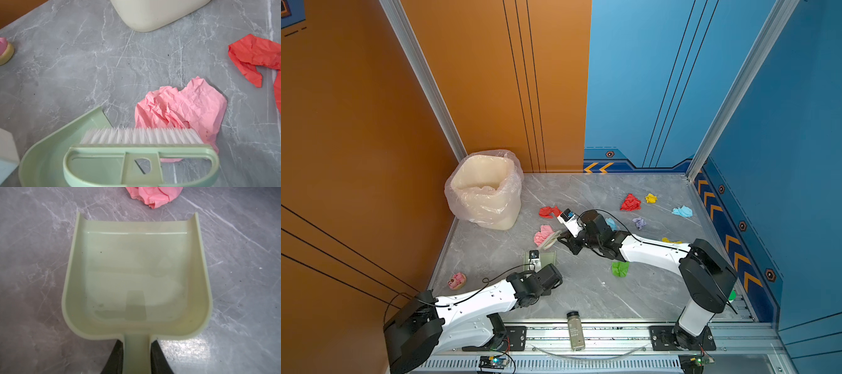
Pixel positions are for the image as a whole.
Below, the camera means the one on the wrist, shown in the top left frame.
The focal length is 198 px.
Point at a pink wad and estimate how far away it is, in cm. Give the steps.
Location: (181, 108)
Opposite edges: (145, 95), (222, 119)
Size in the image = sqrt((222 - 145)**2 + (119 - 95)**2) = 81 px
Actual size ~ 10.1 cm
Depth = focal length * actual size / size in the image = 198 * 10.1 / 81 = 24.7 cm
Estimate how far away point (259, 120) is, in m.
0.229
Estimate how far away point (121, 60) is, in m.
0.318
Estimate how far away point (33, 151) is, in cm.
23.9
